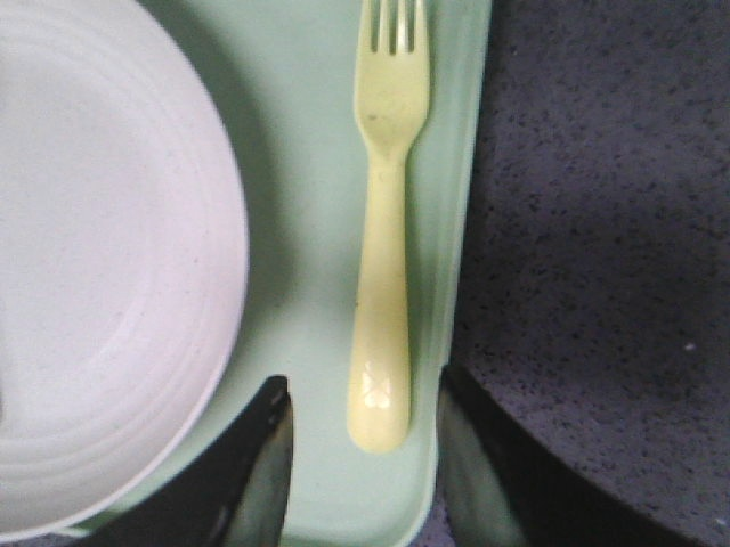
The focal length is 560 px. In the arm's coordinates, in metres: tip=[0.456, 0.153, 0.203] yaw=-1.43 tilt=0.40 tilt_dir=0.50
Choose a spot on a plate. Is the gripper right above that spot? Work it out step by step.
Plate: pixel (104, 261)
Spot straight below the gripper: (405, 358)
Gap right in the picture: about -0.105 m
Gap up in the picture: about 0.035 m
Picture right, in the arm's axes = (cos(yaw), sin(yaw)) = (cos(-1.43), sin(-1.43)) = (0.140, -0.990)
Picture up, in the arm's axes = (-sin(yaw), cos(yaw)) = (0.990, 0.140)
Move = gap right * picture right + gap up * picture up = -0.105 * (0.140, -0.990) + 0.035 * (0.990, 0.140) = (0.020, 0.109) m
Target = tip + move = (0.456, 0.153) + (0.020, 0.109) = (0.476, 0.262) m
Distance to move = sqrt(0.020^2 + 0.109^2) = 0.111 m
Lined up (within 0.02 m)? 0.111 >= 0.02, so no
